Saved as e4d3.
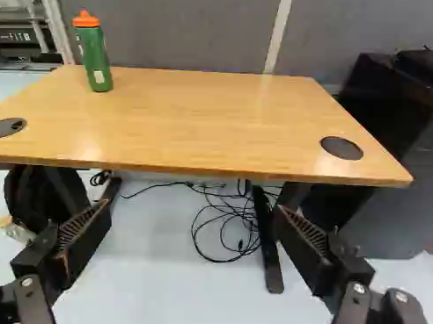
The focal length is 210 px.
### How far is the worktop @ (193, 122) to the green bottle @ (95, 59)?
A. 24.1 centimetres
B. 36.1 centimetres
B.

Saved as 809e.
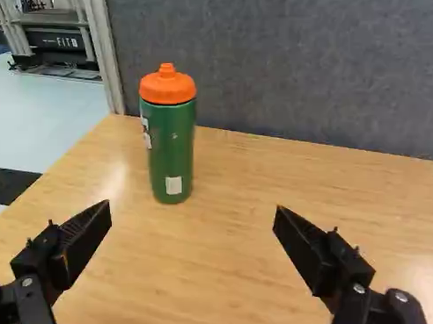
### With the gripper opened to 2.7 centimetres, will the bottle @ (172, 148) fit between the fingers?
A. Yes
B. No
B.

